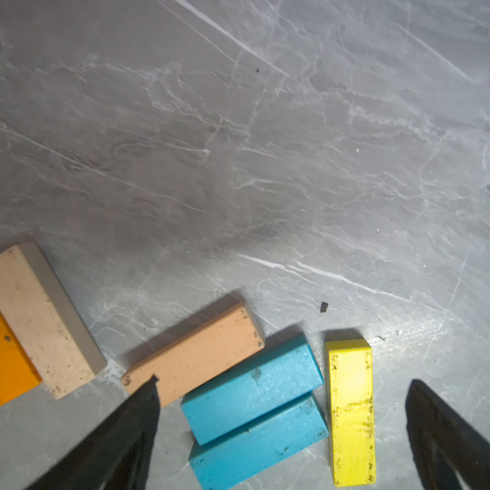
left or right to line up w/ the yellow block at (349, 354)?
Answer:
Right for the yellow block at (349, 354).
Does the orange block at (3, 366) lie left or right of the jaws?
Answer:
Hmm, left.
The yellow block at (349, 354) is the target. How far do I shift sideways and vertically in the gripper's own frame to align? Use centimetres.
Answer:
You'd move 4.2 cm to the right and 5.4 cm down.
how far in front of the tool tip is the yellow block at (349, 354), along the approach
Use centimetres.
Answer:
Still 6.5 cm.
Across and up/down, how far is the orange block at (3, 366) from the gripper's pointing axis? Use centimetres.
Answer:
To line the gripper up with the orange block at (3, 366) in its own frame, it should move 17.2 cm to the left and 5.2 cm down.
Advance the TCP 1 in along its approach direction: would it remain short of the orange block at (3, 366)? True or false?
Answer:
true
